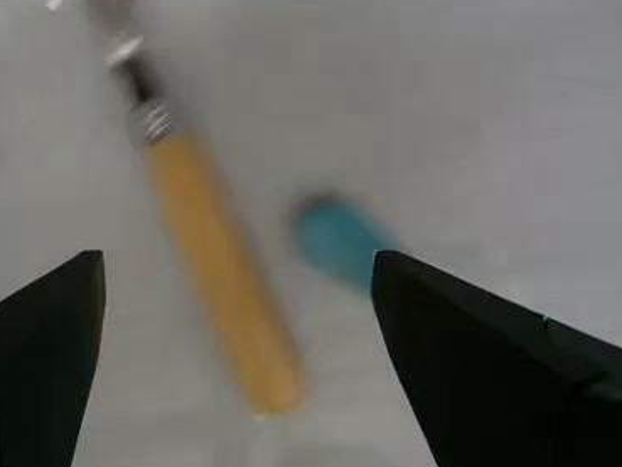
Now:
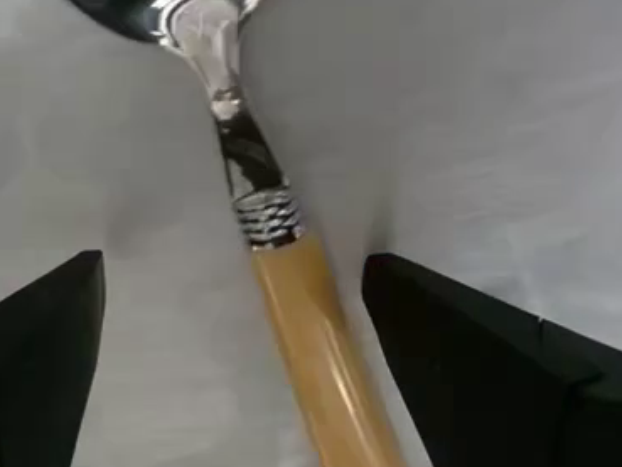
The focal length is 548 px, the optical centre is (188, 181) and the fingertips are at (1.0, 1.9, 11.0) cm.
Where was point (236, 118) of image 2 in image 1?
[133, 55]
